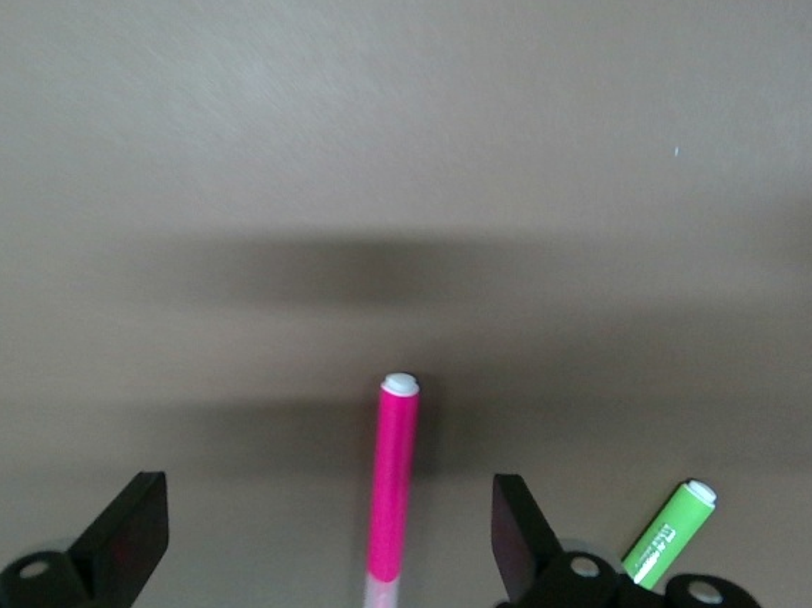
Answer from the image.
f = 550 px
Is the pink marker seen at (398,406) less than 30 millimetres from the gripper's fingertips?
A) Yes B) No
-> B
